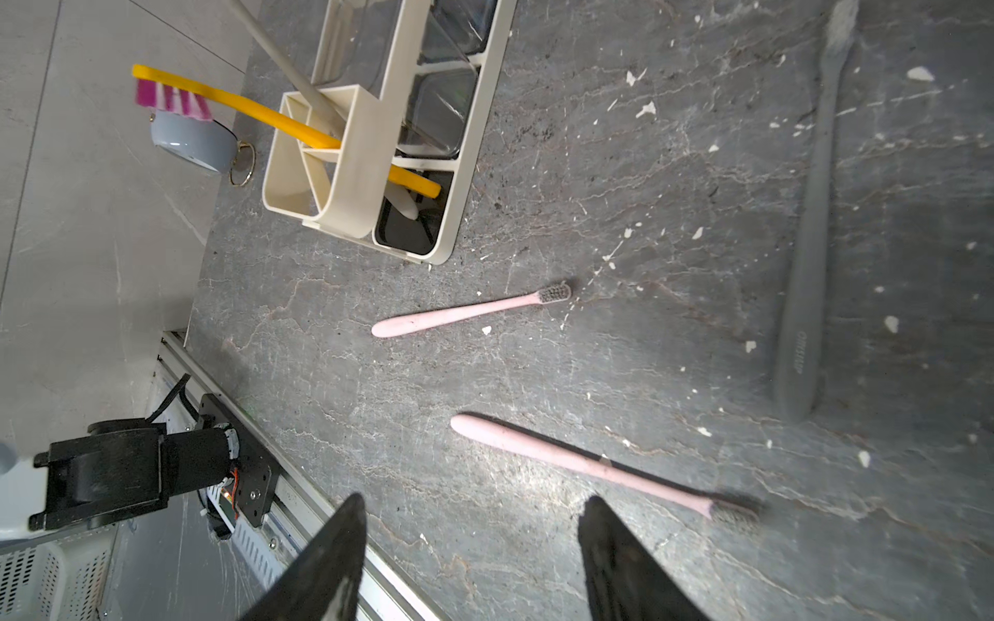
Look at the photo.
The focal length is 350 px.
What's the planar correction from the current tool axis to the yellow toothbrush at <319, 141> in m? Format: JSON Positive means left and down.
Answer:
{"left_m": 0.093, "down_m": -0.080}
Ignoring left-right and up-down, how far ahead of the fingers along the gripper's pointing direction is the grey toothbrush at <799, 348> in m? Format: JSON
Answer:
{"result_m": 0.082}
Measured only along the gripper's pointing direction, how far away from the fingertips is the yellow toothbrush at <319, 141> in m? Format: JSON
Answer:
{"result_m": 0.155}
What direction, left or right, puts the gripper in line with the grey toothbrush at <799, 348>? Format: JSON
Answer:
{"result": "right"}
